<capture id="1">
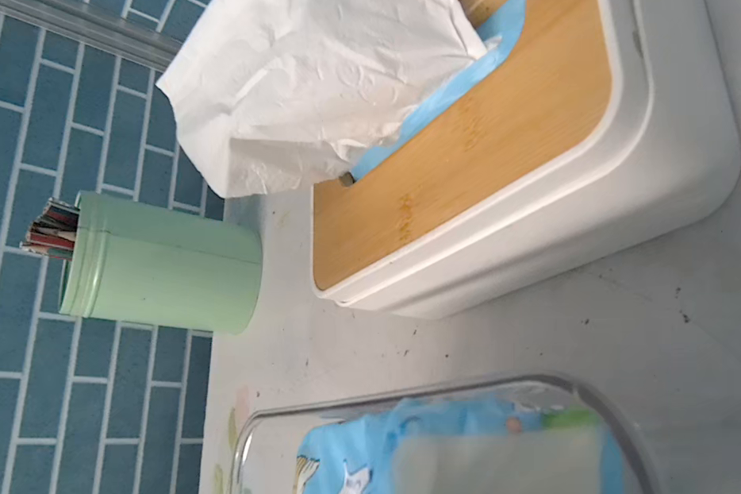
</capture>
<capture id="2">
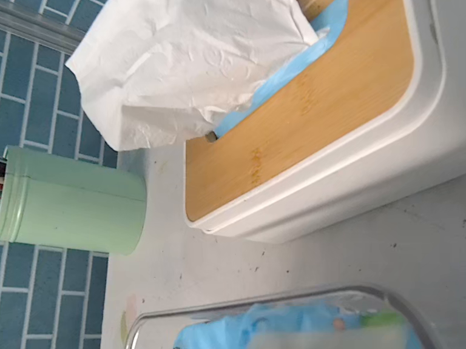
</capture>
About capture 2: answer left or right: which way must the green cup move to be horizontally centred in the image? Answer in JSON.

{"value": "right"}

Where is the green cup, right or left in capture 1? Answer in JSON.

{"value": "left"}

